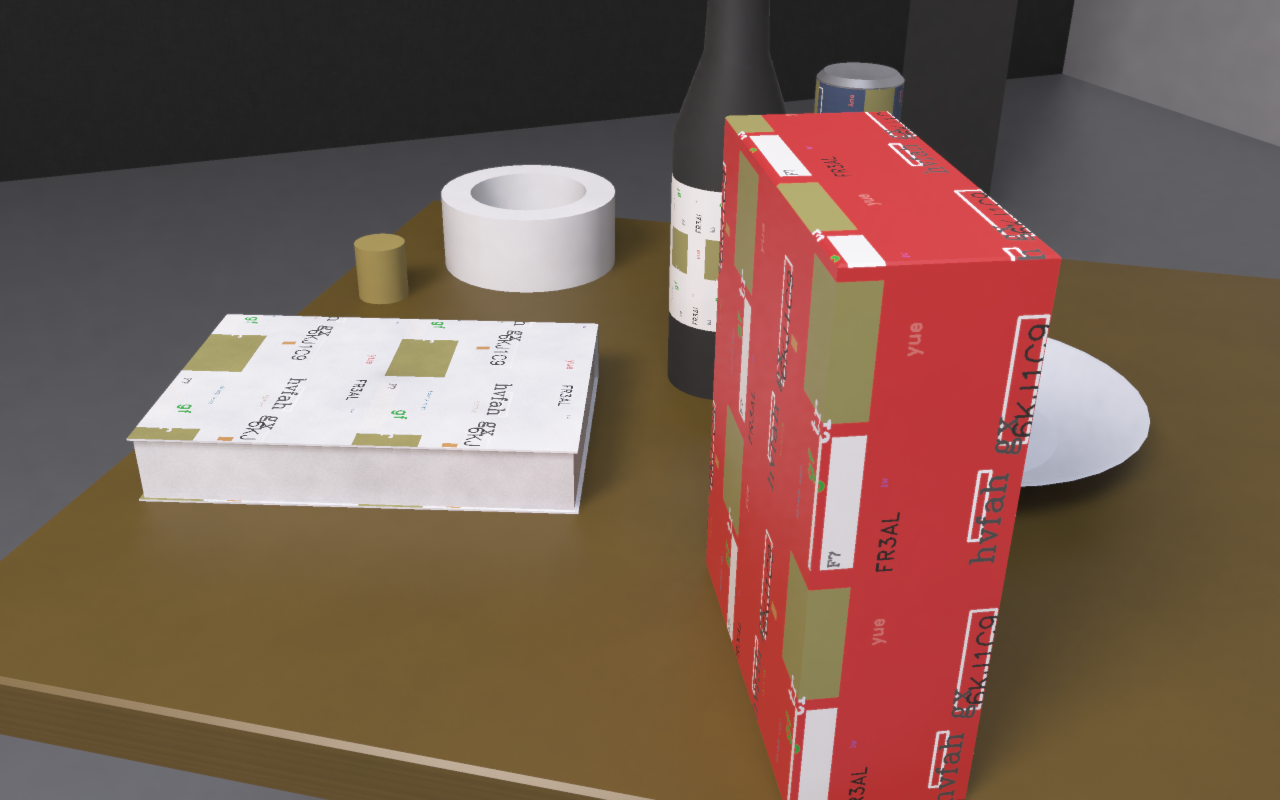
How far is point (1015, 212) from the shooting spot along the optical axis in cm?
305.1

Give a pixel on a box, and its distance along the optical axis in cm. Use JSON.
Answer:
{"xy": [867, 445], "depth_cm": 34.8}

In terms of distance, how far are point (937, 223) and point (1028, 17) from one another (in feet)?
13.761

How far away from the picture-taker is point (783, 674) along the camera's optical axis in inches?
16.01

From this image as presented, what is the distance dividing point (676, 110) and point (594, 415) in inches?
129.52

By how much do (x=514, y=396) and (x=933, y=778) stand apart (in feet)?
0.905

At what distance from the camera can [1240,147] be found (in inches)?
140.36

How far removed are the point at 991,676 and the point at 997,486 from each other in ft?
0.468

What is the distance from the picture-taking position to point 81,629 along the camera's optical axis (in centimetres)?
49.4

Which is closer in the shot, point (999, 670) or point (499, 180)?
point (999, 670)

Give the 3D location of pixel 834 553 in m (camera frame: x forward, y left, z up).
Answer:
(0.364, -0.056, -0.044)

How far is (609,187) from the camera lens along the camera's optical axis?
0.835 metres

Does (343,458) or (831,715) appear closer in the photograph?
(831,715)

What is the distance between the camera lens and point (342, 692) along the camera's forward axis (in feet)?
1.521

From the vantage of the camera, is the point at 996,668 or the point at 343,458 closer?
the point at 996,668

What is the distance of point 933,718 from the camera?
40.0 centimetres

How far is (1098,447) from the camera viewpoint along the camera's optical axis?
60.3cm

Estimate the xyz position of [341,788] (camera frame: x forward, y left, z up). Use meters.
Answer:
(0.450, 0.107, -0.139)
